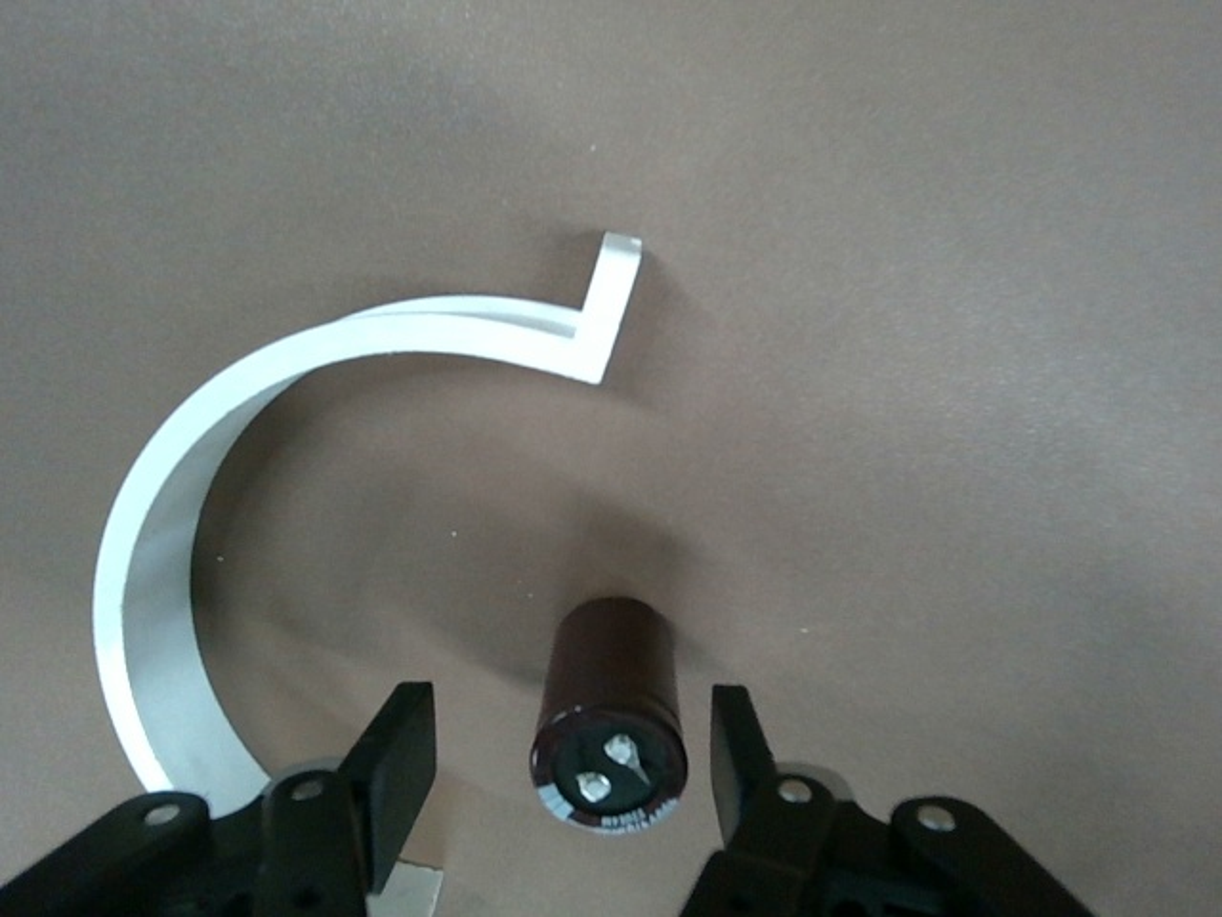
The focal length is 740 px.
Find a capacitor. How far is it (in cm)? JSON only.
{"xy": [608, 759], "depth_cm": 13.6}
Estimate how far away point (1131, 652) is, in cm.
17.5
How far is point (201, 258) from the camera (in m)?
0.157
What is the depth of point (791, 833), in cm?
10.3
